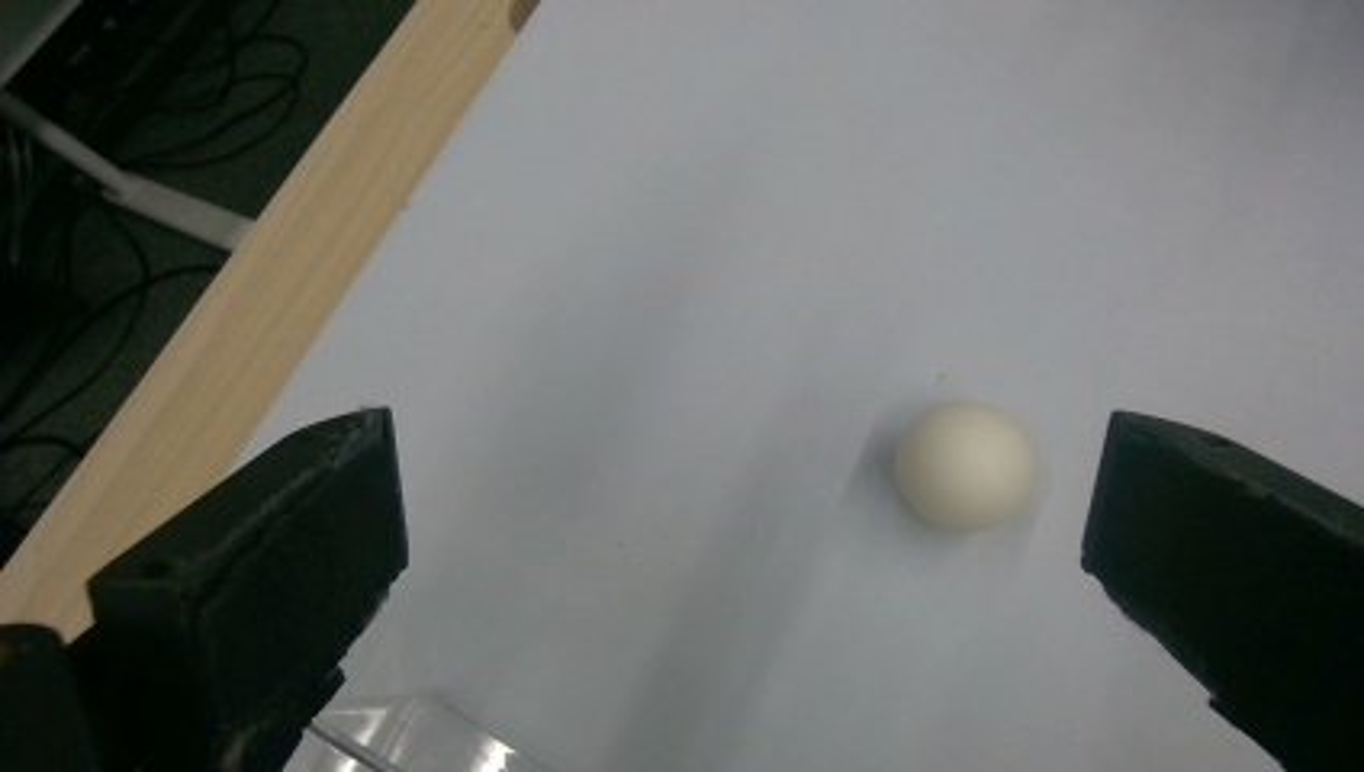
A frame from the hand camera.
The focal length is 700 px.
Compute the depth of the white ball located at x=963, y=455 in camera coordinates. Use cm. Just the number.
20.1
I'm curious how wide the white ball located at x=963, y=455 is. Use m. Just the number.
0.041
